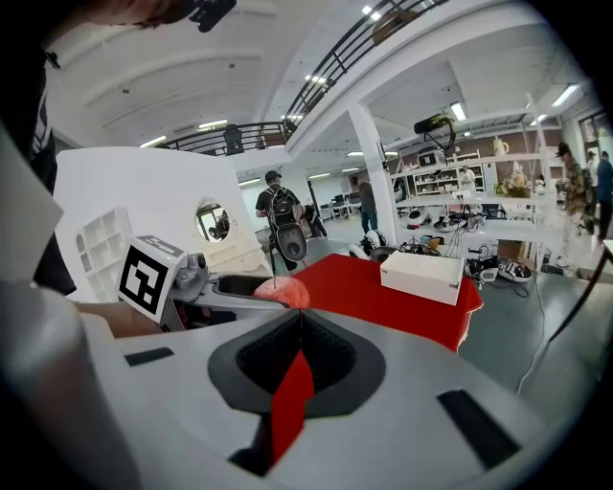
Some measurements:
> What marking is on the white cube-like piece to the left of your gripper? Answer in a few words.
A black-and-white square fiducial marker
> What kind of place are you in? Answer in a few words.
A large indoor workshop or lab
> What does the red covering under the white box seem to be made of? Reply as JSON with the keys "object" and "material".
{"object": "red covering", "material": "fabric"}
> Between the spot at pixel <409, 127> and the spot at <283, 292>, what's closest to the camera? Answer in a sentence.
The spot at <283, 292> sits closer.
